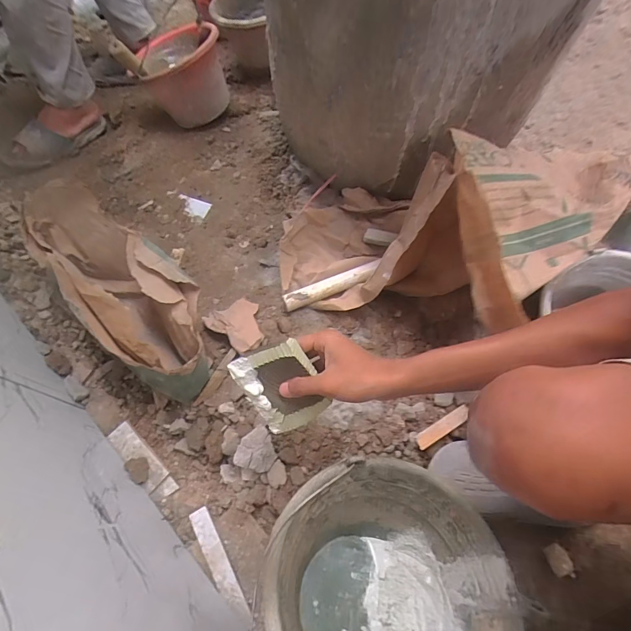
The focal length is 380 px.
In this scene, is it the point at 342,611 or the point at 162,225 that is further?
the point at 162,225

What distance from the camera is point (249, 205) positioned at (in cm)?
93.4

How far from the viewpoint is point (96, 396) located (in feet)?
2.409

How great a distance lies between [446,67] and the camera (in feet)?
1.875

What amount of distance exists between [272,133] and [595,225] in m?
0.813

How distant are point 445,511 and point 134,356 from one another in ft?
1.733

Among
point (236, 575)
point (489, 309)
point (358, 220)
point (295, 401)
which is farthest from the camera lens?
point (358, 220)

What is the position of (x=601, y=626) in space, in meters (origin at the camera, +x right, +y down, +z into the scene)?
(0.441, 0.478, 0.589)

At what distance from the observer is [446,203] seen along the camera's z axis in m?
0.702

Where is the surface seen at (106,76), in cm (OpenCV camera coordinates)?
(-70.4, -80.7, 129.0)

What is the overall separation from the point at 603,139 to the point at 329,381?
4.261ft

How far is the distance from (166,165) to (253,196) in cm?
27.7

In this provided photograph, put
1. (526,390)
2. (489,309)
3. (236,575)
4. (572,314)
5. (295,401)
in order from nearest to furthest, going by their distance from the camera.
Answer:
1. (526,390)
2. (572,314)
3. (295,401)
4. (489,309)
5. (236,575)

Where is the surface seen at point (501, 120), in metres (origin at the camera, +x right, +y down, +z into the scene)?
(0.338, -0.354, 0.695)

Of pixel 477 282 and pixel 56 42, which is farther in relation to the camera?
pixel 56 42

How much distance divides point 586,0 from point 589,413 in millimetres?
613

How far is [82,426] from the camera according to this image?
0.651m

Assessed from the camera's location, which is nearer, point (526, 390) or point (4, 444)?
point (526, 390)

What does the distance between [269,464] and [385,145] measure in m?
0.610

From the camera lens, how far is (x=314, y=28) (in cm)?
60.2

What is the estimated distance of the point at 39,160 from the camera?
1.086 meters

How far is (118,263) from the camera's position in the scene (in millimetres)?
777

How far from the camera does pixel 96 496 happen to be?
49.3 centimetres
